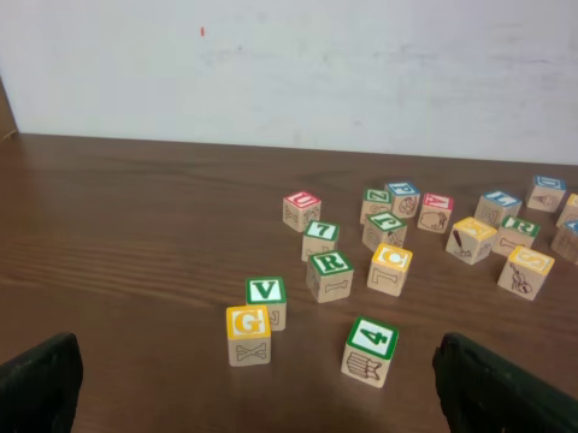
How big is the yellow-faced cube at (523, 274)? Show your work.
Actual size ≈ 4.1 cm
Edge pixels: (514, 293), (535, 251)
Apparent size = sqrt((535 - 514)^2 + (293 - 251)^2) = 47 px
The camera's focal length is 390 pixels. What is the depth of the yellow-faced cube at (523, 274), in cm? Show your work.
Depth = focal length * actual size / apparent size = 390 * 4.1 / 47 = 34.0 cm
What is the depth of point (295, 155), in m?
0.59
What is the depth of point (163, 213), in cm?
45.9
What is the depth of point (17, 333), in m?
0.31
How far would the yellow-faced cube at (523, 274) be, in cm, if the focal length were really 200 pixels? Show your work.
Depth = focal length * actual size / apparent size = 200 * 4.1 / 47 = 17.4 cm
